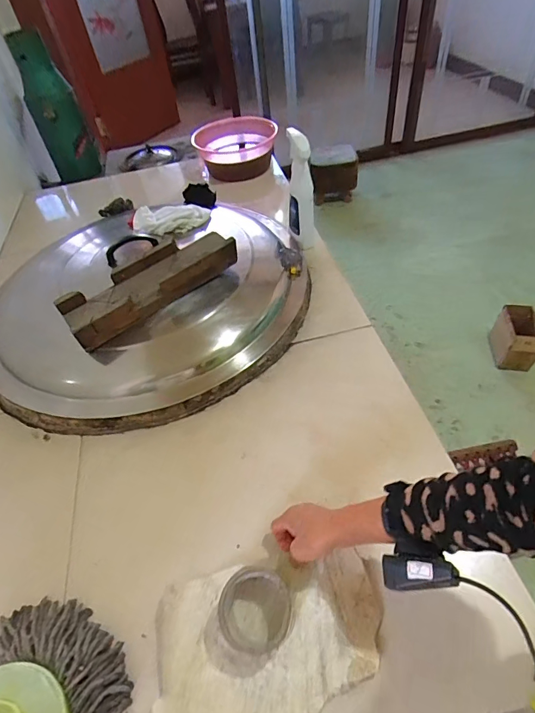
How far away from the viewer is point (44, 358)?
0.799 meters

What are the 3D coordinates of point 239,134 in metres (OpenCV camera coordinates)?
(-0.100, -0.793, 1.414)

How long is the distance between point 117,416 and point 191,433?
0.448 feet

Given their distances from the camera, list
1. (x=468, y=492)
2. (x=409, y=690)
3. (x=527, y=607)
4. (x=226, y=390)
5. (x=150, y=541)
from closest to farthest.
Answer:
(x=468, y=492) < (x=409, y=690) < (x=527, y=607) < (x=150, y=541) < (x=226, y=390)

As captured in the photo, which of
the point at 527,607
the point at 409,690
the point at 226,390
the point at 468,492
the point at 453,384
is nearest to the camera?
the point at 468,492

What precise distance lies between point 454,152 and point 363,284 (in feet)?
3.929

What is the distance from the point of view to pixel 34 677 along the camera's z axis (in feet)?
1.537

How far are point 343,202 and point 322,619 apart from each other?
2230 mm

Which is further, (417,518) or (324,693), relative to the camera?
(324,693)

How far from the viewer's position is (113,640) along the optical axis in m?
0.505

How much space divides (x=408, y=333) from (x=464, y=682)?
51.37 inches

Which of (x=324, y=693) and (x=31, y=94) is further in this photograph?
(x=31, y=94)

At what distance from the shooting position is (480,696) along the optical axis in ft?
1.440

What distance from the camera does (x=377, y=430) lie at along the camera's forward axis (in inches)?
26.36

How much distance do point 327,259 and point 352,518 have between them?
2.352 feet

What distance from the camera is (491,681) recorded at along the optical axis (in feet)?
1.461

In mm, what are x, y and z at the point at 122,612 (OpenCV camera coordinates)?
(-197, 347, 536)

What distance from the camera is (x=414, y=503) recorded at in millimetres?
400

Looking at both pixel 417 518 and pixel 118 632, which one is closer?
pixel 417 518

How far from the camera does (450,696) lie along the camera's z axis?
1.450 feet

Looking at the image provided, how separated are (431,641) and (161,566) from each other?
0.366m

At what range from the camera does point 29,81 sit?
1.442m

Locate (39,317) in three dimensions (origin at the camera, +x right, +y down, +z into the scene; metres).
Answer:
(-0.497, -0.086, 0.862)
